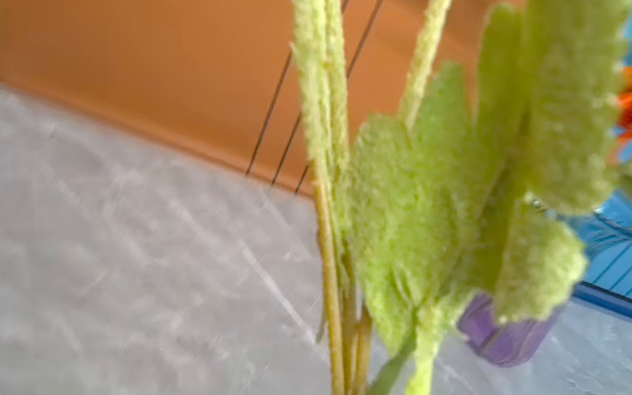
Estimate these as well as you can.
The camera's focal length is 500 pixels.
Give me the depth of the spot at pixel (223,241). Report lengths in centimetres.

~56.3 centimeters

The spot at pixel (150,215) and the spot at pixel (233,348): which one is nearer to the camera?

the spot at pixel (233,348)

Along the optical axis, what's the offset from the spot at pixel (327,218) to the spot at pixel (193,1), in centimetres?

~49.8 centimeters

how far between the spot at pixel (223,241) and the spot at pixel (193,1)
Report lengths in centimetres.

~25.7 centimeters

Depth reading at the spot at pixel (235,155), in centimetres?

~69.5 centimeters

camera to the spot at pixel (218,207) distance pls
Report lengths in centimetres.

~60.3 centimeters

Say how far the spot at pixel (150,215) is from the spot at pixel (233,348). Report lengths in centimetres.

~17.5 centimeters

